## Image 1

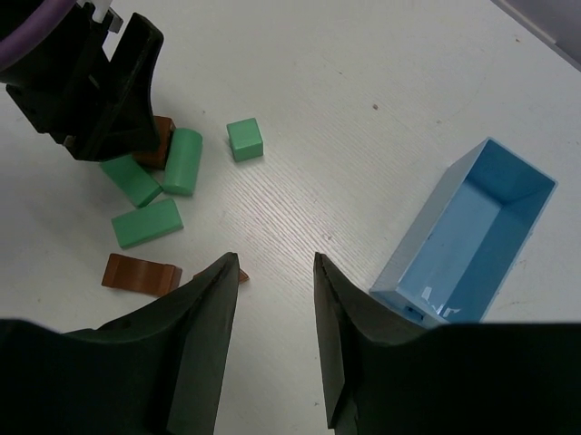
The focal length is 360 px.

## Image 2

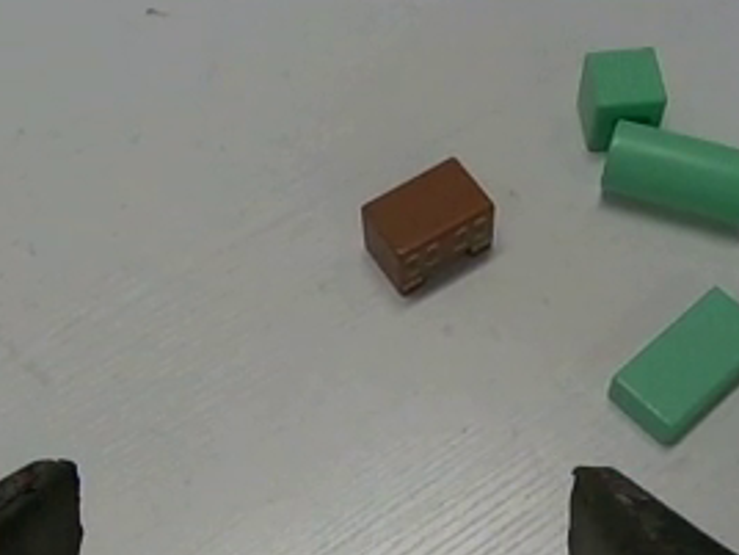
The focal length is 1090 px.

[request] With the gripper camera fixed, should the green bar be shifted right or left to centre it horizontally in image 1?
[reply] right
